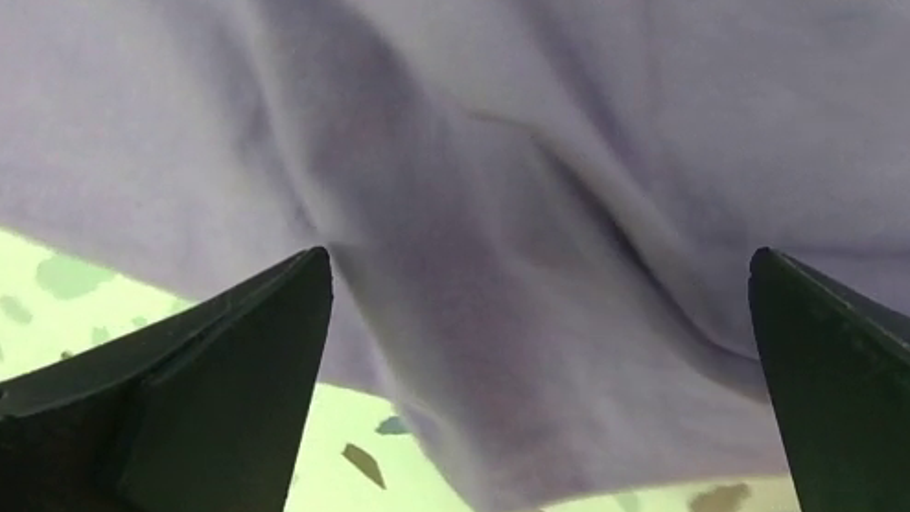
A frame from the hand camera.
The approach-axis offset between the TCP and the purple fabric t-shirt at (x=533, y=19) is 1.4in.
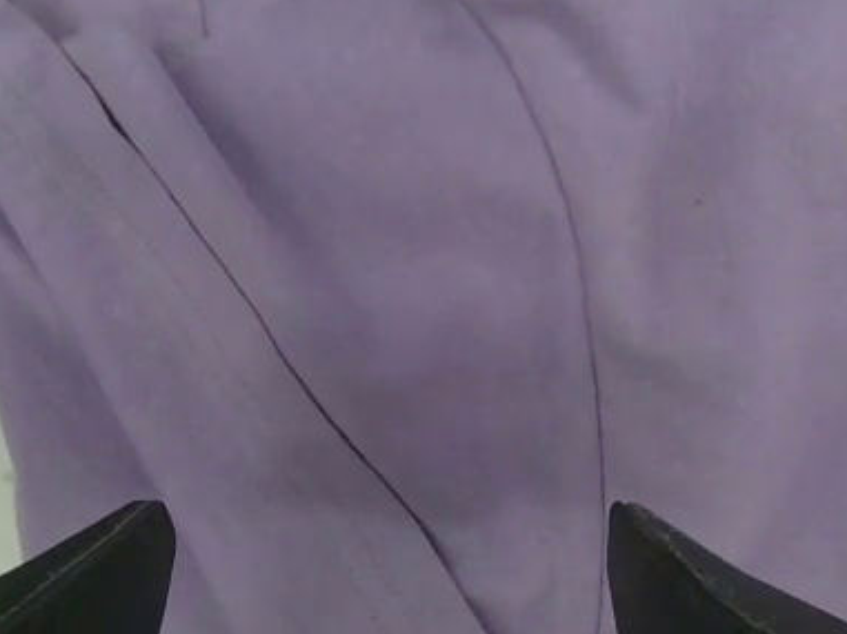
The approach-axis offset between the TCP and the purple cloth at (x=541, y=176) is 3.1in.
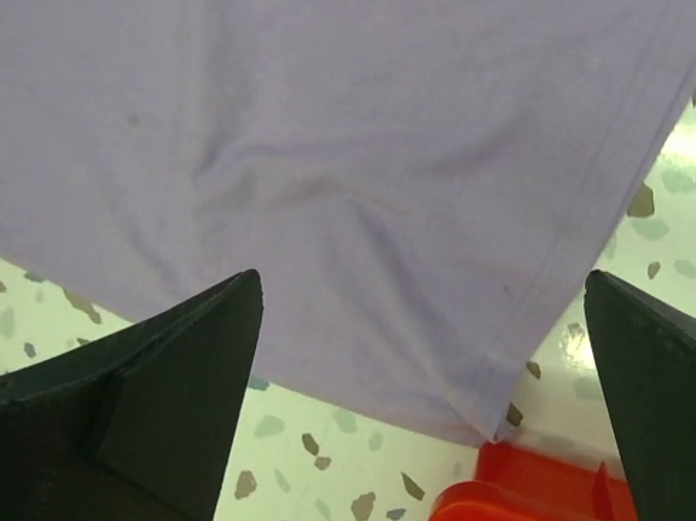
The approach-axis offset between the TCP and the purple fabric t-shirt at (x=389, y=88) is 5.7in.
